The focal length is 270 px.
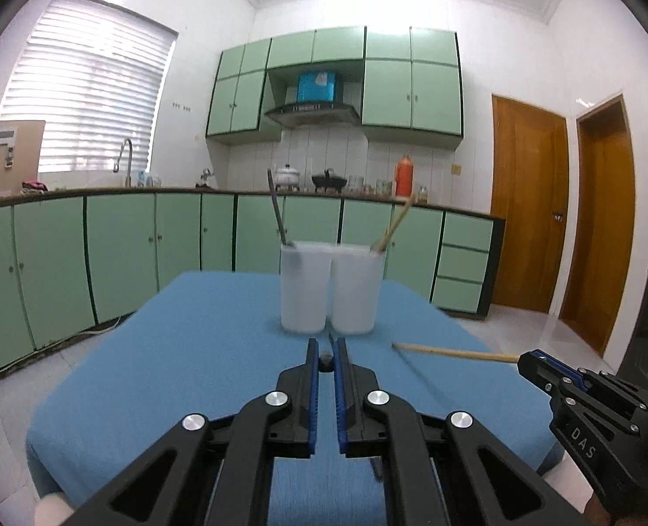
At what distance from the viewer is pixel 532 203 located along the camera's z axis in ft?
6.175

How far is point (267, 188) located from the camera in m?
2.624

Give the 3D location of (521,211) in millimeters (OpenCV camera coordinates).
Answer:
(1789, -497, 1933)

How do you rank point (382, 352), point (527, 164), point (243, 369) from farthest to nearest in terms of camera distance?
1. point (527, 164)
2. point (382, 352)
3. point (243, 369)

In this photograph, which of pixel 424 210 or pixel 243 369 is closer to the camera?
pixel 243 369

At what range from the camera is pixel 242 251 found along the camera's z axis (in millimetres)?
2238

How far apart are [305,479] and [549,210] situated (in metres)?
2.792

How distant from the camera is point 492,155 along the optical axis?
192.5 centimetres

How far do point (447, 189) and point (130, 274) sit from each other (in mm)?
2450

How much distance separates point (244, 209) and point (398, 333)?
2007 millimetres

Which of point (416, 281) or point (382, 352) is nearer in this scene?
point (382, 352)

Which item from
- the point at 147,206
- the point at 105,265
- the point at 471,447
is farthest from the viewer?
the point at 147,206

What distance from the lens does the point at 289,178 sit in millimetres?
2209

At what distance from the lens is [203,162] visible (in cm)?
233.6

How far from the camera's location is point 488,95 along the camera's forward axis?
1.805m

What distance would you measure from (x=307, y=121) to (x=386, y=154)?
78.6cm

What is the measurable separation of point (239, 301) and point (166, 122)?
86.16 inches

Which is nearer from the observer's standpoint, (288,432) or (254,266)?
(288,432)

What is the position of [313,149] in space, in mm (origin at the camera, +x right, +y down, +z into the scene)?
(-99, -1089, 2419)

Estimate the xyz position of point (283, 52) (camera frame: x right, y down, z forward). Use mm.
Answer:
(-374, -1934, 1885)

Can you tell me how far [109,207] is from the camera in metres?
1.057

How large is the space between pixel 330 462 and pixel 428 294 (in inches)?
71.74

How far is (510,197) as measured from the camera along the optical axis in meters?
1.945
